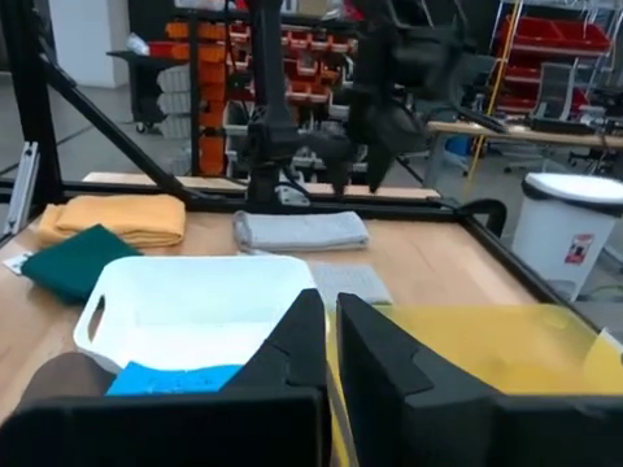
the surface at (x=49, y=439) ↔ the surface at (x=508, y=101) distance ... 183.3 inches
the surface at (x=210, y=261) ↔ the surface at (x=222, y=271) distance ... 0.6 inches
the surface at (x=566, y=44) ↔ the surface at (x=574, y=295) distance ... 121.6 inches
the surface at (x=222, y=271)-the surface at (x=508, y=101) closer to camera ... The surface at (x=222, y=271)
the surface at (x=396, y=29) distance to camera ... 18.4 inches
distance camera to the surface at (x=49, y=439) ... 1.4 inches
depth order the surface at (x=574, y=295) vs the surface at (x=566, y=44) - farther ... The surface at (x=566, y=44)
